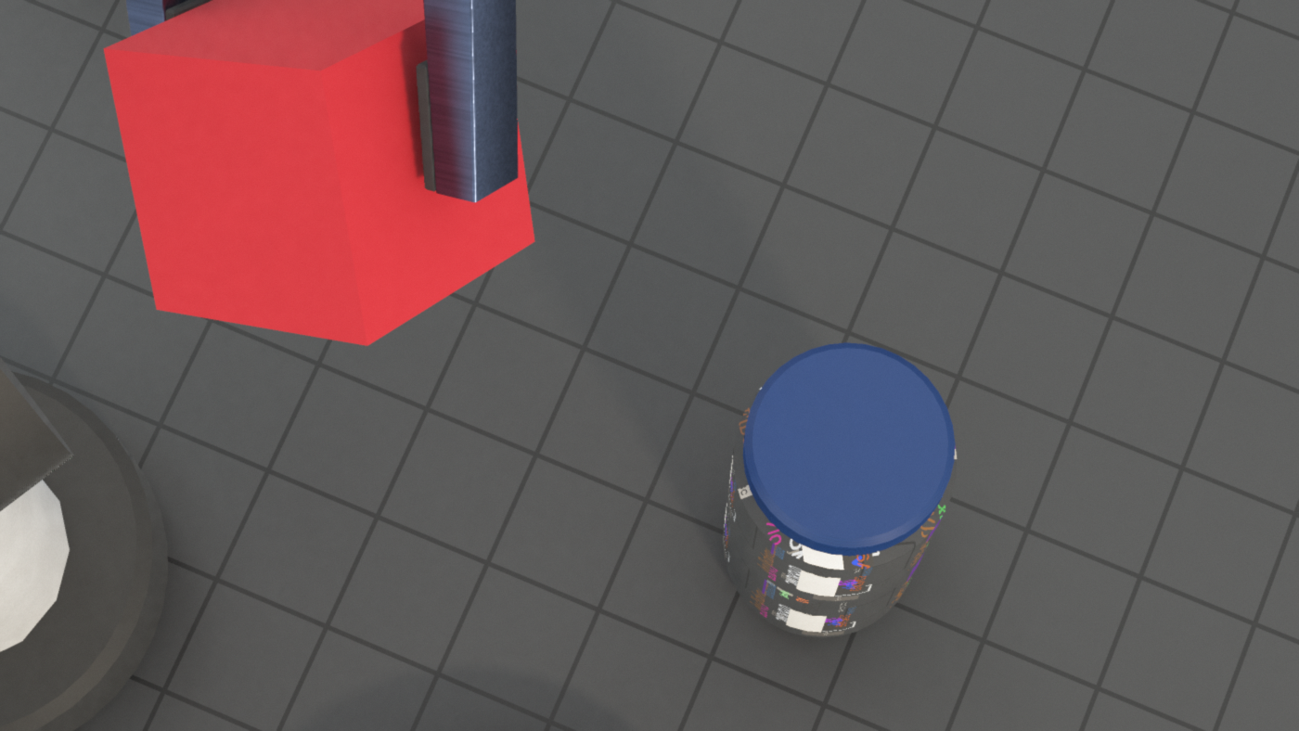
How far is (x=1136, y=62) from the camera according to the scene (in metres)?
0.89

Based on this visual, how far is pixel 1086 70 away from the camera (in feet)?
2.90

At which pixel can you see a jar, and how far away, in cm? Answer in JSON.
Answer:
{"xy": [836, 488], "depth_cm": 70.8}

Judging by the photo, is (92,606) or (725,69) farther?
(725,69)

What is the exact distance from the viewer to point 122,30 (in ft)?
2.92

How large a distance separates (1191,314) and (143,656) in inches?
13.57

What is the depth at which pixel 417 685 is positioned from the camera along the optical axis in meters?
0.83

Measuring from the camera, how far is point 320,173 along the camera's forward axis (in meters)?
0.47

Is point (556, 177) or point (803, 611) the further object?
point (556, 177)

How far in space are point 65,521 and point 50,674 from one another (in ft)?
0.15

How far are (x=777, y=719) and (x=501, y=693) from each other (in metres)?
0.09

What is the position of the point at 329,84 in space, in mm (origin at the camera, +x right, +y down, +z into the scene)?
(-55, -48, 466)

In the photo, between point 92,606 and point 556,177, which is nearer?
point 92,606

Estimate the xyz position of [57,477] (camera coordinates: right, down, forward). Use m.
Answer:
(-0.177, 0.033, 0.814)

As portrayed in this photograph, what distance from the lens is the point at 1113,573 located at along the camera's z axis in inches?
33.13

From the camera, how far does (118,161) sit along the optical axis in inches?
34.52

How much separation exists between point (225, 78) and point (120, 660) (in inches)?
14.49

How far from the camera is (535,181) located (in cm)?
87.5
